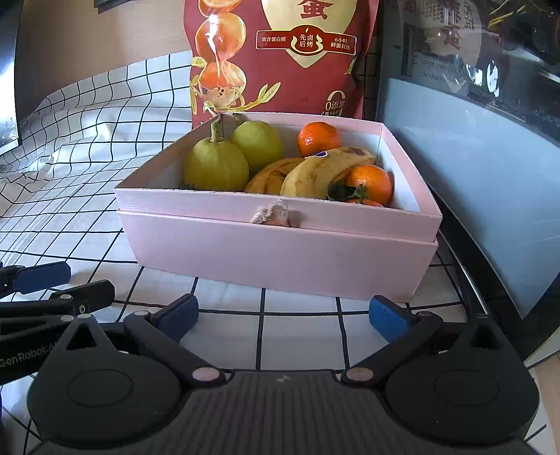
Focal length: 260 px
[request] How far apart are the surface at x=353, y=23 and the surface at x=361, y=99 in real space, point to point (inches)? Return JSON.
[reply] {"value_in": 4.0}
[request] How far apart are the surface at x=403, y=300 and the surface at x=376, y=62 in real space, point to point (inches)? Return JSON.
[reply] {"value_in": 12.0}
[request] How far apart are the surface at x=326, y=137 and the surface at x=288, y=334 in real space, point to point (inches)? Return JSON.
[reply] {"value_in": 7.8}
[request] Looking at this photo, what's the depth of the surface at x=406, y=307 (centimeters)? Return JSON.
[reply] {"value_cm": 15.1}
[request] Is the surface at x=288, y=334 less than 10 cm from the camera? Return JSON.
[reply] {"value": false}
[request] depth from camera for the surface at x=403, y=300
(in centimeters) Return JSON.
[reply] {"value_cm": 15.3}
